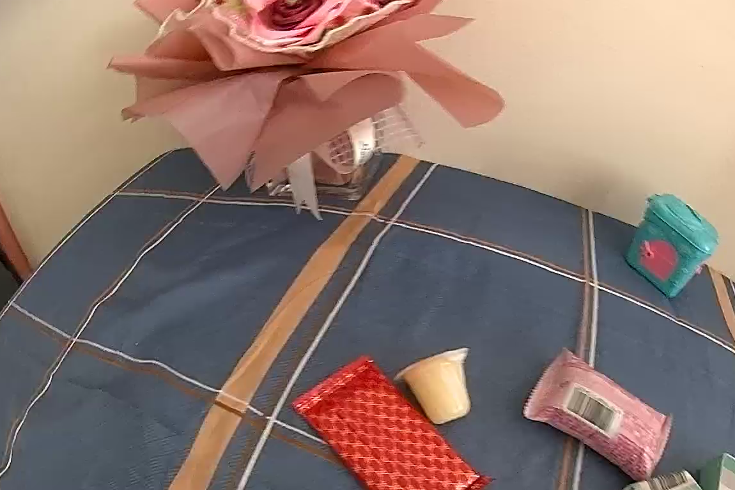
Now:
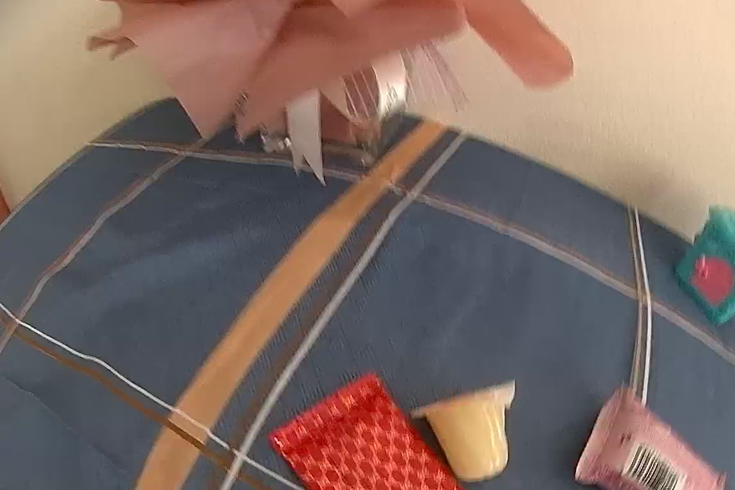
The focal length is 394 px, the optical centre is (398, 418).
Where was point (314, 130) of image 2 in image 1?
[309, 178]
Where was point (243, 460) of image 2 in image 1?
[274, 422]
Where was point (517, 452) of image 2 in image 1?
[479, 403]
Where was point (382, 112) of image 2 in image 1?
[358, 161]
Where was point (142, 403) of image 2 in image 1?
[194, 390]
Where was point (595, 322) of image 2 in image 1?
[545, 305]
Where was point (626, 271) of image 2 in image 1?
[575, 263]
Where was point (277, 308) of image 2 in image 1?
[293, 316]
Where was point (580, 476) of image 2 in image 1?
[529, 414]
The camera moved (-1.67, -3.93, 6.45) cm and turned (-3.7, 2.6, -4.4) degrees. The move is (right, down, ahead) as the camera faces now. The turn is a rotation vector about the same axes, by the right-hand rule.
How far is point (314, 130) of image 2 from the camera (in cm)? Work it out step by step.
Same point in image 1: (309, 178)
Lens distortion: too large to triangulate
Depth ~ 19.7 cm
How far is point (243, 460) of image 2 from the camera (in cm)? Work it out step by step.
Same point in image 1: (274, 422)
Lens distortion: too large to triangulate
Depth ~ 17.4 cm
